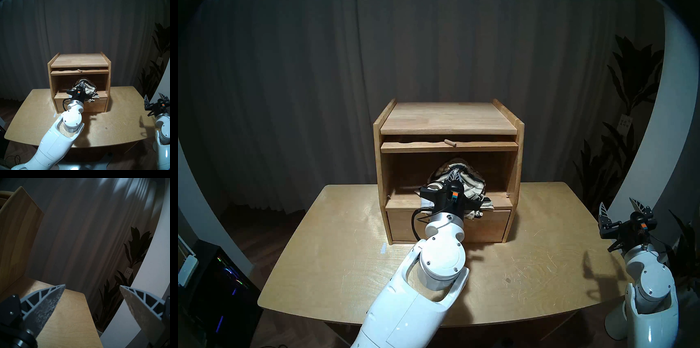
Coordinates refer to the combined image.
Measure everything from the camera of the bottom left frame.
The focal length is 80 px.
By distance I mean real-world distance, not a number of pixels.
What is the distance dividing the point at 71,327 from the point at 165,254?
0.574 meters

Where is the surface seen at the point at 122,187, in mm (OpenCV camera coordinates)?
(537, -1125, 1003)

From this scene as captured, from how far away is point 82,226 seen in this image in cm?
102.4

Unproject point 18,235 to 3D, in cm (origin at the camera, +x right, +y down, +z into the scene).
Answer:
(-26.4, -10.5, 30.2)

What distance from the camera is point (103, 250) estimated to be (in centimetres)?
113.5

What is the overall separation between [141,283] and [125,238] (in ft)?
2.927

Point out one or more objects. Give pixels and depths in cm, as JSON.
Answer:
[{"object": "dark-leaved potted plant", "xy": [134, 251], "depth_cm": 90.1}, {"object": "grey curtain", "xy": [79, 237], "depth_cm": 104.2}]

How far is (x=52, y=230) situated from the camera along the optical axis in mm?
985

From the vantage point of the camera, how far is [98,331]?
0.933m

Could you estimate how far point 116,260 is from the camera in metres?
1.191

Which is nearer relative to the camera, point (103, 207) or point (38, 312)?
point (38, 312)

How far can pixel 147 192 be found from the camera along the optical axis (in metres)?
1.076

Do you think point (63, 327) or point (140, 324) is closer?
point (140, 324)

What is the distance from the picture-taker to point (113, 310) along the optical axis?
1.008 metres

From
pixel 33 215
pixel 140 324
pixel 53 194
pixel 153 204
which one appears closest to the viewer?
pixel 140 324

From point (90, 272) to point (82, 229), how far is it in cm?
56.4

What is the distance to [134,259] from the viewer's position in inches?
36.73

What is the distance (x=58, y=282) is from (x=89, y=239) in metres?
0.697
